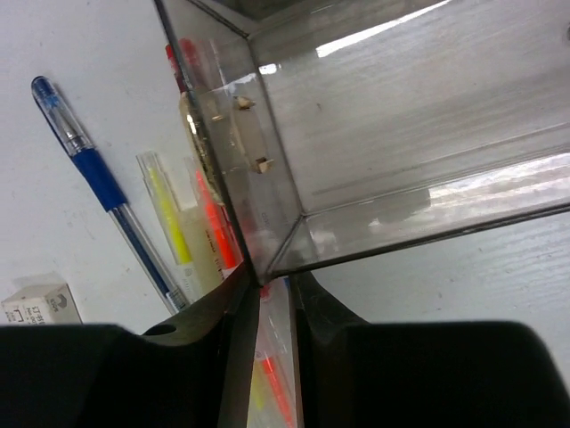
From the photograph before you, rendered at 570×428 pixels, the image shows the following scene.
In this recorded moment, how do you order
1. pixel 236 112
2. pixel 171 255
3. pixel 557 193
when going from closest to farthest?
1. pixel 236 112
2. pixel 557 193
3. pixel 171 255

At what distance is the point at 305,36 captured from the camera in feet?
0.436

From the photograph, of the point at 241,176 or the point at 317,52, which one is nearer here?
the point at 241,176

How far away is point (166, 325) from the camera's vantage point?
3.03 inches

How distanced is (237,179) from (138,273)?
111mm

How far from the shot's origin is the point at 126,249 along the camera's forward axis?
0.175 metres

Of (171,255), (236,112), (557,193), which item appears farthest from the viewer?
(171,255)

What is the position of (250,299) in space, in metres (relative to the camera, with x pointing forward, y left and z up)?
(0.106, 0.011, -0.025)

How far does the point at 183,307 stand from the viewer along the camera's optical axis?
0.573 ft

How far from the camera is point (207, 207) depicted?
15.8cm

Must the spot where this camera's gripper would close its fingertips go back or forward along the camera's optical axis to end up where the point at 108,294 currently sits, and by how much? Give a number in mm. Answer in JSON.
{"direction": "forward", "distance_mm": 35}

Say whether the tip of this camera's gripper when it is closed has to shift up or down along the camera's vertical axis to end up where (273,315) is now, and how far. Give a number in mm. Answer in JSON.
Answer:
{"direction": "down", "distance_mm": 27}

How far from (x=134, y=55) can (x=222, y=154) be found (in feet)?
0.311

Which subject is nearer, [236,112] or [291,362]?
[236,112]

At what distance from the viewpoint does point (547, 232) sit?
0.134m

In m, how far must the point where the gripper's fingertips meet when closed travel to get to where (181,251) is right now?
0.048

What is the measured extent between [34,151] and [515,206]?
217mm

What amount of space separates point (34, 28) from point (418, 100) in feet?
0.550

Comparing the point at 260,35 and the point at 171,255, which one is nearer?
the point at 260,35

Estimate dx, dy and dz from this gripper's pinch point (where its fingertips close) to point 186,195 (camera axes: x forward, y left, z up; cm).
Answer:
(1.1, 4.0, 2.9)

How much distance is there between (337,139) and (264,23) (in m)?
0.053

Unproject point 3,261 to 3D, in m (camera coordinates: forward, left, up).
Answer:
(0.194, 0.158, -0.025)

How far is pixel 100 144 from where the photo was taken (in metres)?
0.163

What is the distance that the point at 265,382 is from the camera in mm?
175

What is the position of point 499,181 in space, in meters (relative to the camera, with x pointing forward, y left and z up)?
(0.132, -0.081, 0.013)

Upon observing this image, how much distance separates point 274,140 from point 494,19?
0.087m

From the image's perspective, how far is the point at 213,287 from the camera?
0.167 meters
